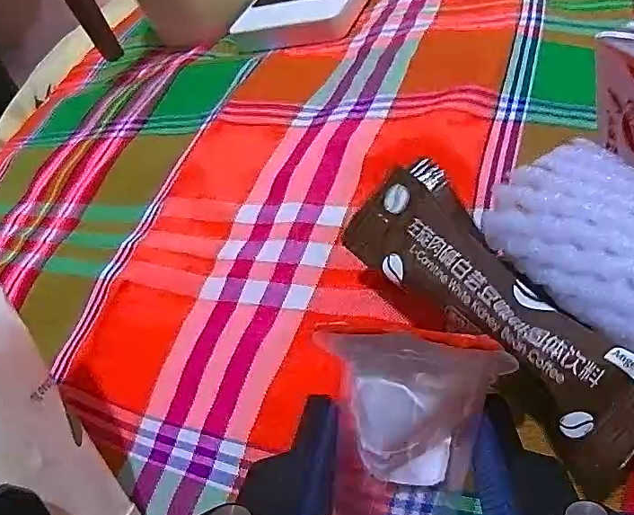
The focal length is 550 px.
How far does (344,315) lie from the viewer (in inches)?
6.11

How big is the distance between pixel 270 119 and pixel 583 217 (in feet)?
0.480

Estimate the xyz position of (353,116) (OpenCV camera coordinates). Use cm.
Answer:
(1.3, -5.5, 21.0)

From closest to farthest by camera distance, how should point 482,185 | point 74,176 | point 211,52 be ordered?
point 482,185, point 74,176, point 211,52

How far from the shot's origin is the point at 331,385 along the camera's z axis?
0.143 meters

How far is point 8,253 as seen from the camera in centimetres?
24.5

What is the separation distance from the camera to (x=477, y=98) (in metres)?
0.191

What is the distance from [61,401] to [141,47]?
0.286 metres

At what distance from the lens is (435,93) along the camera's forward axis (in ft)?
0.659

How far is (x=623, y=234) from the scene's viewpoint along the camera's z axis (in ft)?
0.355

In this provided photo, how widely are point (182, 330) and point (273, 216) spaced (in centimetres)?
5.0

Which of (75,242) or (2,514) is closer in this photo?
(2,514)

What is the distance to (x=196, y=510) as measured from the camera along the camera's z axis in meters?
0.133

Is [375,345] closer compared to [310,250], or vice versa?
[375,345]

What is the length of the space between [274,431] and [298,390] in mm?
13

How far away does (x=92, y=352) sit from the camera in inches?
7.19

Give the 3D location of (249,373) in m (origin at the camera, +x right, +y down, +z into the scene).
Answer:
(-0.020, 0.033, 0.155)

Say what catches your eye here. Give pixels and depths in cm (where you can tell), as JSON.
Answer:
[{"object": "brown coffee sachet", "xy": [501, 309], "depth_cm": 12.0}, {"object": "small clear plastic cup", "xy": [411, 426]}]
